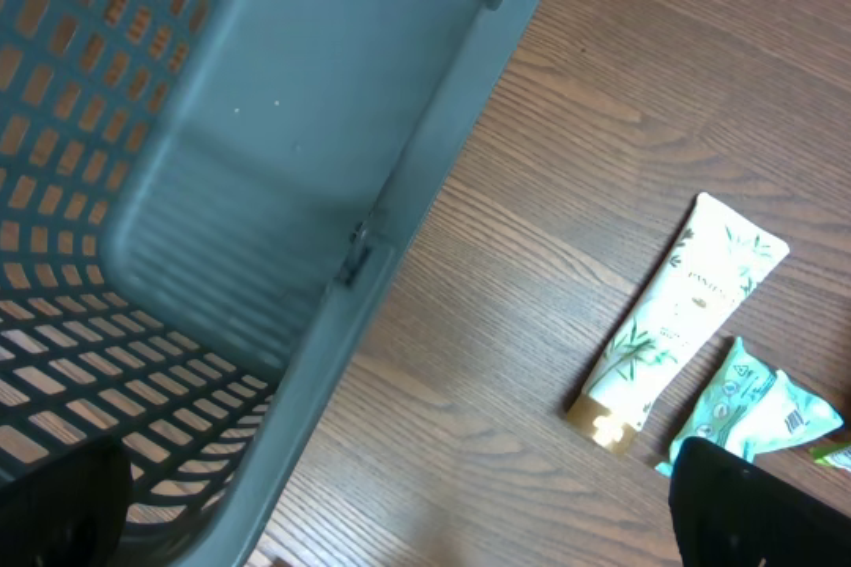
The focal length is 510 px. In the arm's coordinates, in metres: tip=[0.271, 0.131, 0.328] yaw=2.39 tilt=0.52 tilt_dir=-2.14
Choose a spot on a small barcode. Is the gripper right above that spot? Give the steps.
Small barcode: pixel (795, 419)
Spot straight below the gripper: (433, 346)
Error right in the picture ≈ 0.260 m
Error up in the picture ≈ -0.045 m
Picture right, in the arm's axes = (cos(yaw), sin(yaw)) = (cos(2.39), sin(2.39)) = (-0.731, 0.683)
Picture up, in the arm's axes = (-sin(yaw), cos(yaw)) = (-0.683, -0.731)
Move = error right × picture right + error up × picture up = 0.260 × (-0.731, 0.683) + (-0.045) × (-0.683, -0.731) = (-0.159, 0.210) m
Target = tip + move = (0.271, 0.131) + (-0.159, 0.210) = (0.112, 0.341) m
Distance to move = √((-0.159)² + 0.210²) = 0.263 m
Lined up (within 0.02 m)? 0.263 ≥ 0.02, so no
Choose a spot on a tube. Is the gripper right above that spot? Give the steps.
Tube: pixel (725, 254)
Spot straight below the gripper: (433, 346)
Error right in the picture ≈ 0.221 m
Error up in the picture ≈ 0.075 m
Picture right, in the arm's axes = (cos(yaw), sin(yaw)) = (cos(2.39), sin(2.39)) = (-0.731, 0.683)
Picture up, in the arm's axes = (-sin(yaw), cos(yaw)) = (-0.683, -0.731)
Move = error right × picture right + error up × picture up = 0.221 × (-0.731, 0.683) + 0.075 × (-0.683, -0.731) = (-0.213, 0.096) m
Target = tip + move = (0.271, 0.131) + (-0.213, 0.096) = (0.058, 0.227) m
Distance to move = √((-0.213)² + 0.096²) = 0.234 m
Lined up (within 0.02 m)? 0.234 ≥ 0.02, so no
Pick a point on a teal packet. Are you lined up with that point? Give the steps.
Teal packet: pixel (757, 415)
Spot straight below the gripper: (433, 346)
Error right in the picture ≈ 0.230 m
Error up in the picture ≈ -0.041 m
Picture right, in the arm's axes = (cos(yaw), sin(yaw)) = (cos(2.39), sin(2.39)) = (-0.731, 0.683)
Picture up, in the arm's axes = (-sin(yaw), cos(yaw)) = (-0.683, -0.731)
Move = error right × picture right + error up × picture up = 0.230 × (-0.731, 0.683) + (-0.041) × (-0.683, -0.731) = (-0.140, 0.187) m
Target = tip + move = (0.271, 0.131) + (-0.140, 0.187) = (0.131, 0.318) m
Distance to move = √((-0.140)² + 0.187²) = 0.234 m
Lined up (within 0.02 m)? 0.234 ≥ 0.02, so no
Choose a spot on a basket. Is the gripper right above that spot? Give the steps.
Basket: pixel (172, 158)
Spot straight below the gripper: (433, 346)
Error right in the picture ≈ -0.222 m
Error up in the picture ≈ 0.158 m
Picture right, in the arm's axes = (cos(yaw), sin(yaw)) = (cos(2.39), sin(2.39)) = (-0.731, 0.683)
Picture up, in the arm's axes = (-sin(yaw), cos(yaw)) = (-0.683, -0.731)
Move = error right × picture right + error up × picture up = -0.222 × (-0.731, 0.683) + 0.158 × (-0.683, -0.731) = (0.054, -0.267) m
Target = tip + move = (0.271, 0.131) + (0.054, -0.267) = (0.325, -0.136) m
Distance to move = √(0.054² + (-0.267)²) = 0.272 m
Lined up (within 0.02 m)? 0.272 ≥ 0.02, so no
